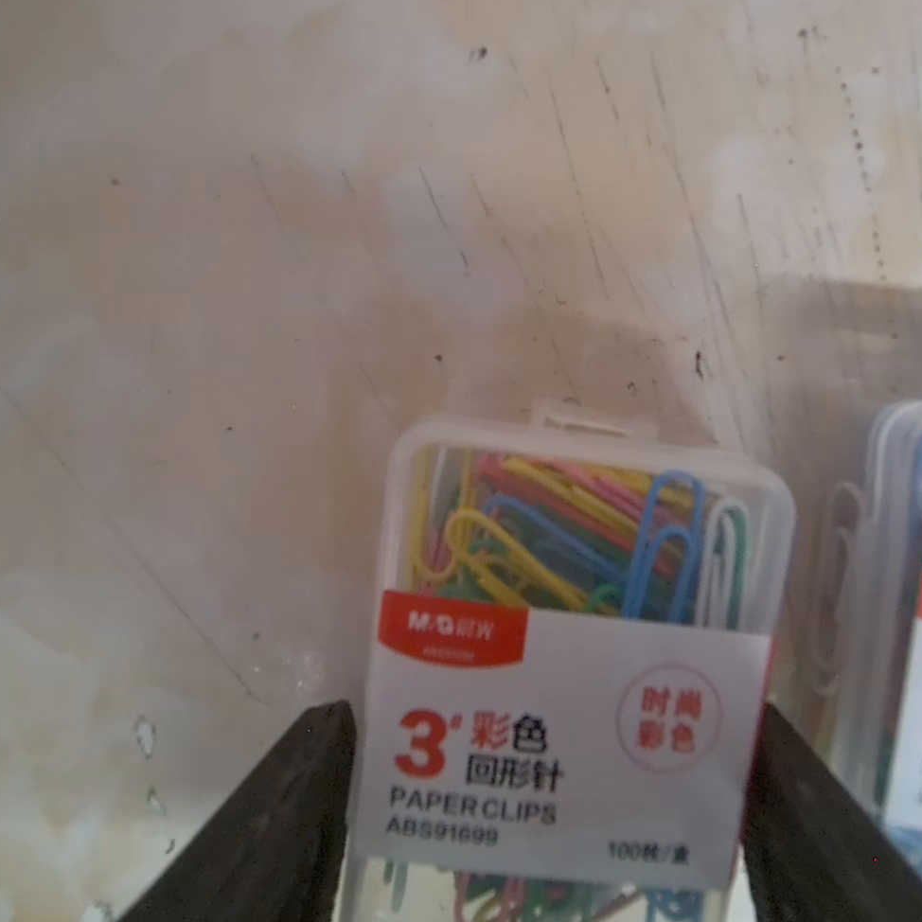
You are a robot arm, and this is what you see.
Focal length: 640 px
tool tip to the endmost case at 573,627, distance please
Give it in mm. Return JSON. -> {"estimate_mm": 33}
